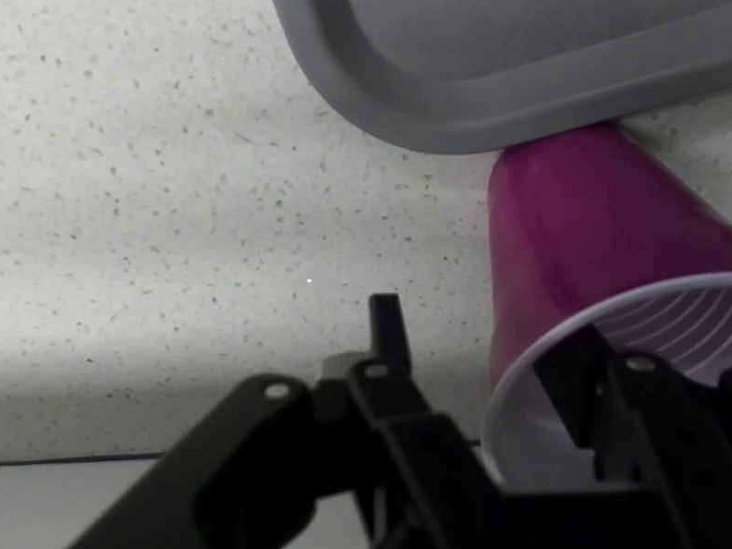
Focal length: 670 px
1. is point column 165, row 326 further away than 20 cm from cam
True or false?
true
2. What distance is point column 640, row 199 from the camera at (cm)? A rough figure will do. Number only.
17
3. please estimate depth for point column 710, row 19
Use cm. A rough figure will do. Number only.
22
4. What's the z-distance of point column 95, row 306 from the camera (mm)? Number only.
293
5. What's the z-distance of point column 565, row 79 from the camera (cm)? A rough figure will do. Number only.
22
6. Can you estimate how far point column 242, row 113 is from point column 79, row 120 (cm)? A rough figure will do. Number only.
6
